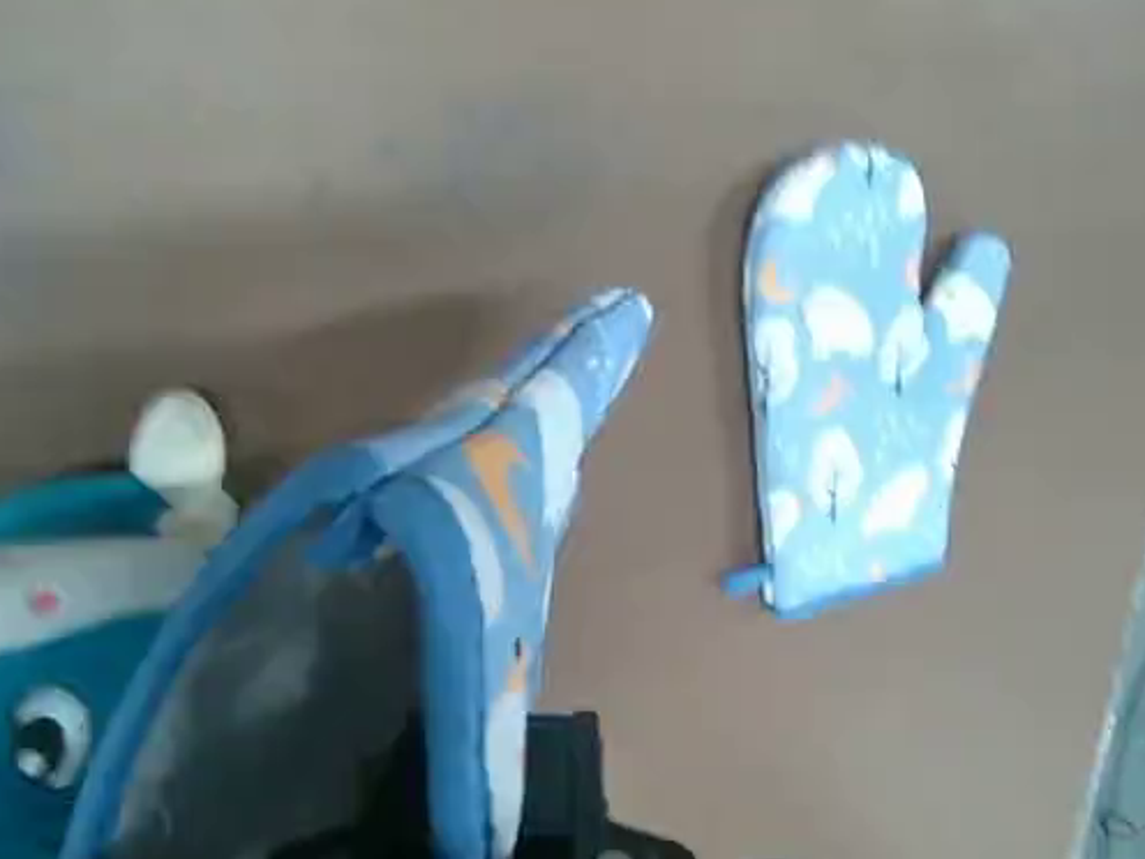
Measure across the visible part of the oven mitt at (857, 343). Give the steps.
Actual size ≈ 25.8 cm
Edge pixels: (796, 616), (899, 159)
Size in pixels = √((899 - 796)² + (616 - 159)²) = 468 px
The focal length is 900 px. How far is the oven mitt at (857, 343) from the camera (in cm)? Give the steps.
Distance = focal length · actual size / size in pixels = 900 · 25.8 / 468 = 49.6 cm
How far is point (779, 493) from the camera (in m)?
0.494
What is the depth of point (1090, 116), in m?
0.504
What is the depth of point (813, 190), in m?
0.431
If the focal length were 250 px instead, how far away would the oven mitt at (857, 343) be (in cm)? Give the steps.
Distance = focal length · actual size / size in pixels = 250 · 25.8 / 468 = 13.8 cm
